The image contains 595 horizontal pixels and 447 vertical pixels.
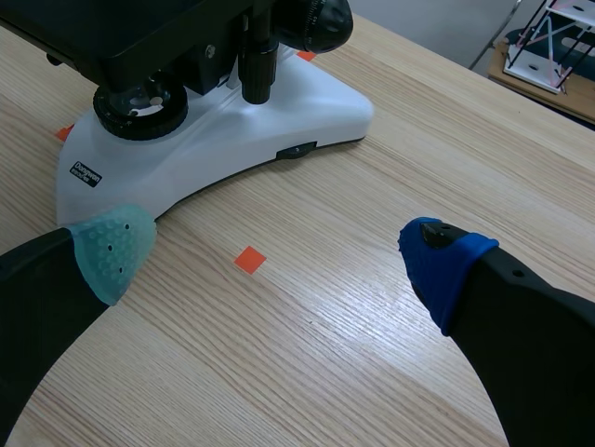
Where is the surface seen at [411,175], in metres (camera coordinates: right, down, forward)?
(0.110, -0.047, 0.372)

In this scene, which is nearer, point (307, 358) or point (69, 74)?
point (307, 358)

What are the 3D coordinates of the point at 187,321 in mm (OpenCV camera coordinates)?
(-86, 74, 269)

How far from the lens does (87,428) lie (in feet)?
0.743

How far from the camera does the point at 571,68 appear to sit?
1.001m

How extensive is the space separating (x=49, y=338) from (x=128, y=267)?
0.093ft

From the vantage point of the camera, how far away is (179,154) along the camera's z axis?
0.268m

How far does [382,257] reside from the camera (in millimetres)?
319

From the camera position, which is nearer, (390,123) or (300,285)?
(300,285)

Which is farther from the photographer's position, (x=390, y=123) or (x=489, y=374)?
(x=390, y=123)

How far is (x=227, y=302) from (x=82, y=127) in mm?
171

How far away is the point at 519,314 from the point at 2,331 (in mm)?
109

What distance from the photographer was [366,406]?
25.6 cm

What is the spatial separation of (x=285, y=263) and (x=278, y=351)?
71mm

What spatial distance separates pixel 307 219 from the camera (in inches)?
12.95

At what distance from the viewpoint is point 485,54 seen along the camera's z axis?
1.239m

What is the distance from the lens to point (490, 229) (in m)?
0.351

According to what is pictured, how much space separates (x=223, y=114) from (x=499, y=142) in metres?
0.316

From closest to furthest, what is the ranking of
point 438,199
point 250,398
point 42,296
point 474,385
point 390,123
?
point 42,296 < point 250,398 < point 474,385 < point 438,199 < point 390,123

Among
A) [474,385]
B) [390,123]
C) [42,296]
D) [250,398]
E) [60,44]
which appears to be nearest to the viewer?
[42,296]

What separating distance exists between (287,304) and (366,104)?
0.685 ft

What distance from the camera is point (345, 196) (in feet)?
1.141

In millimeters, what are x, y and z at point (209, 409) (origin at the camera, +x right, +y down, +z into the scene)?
(-63, 125, 241)
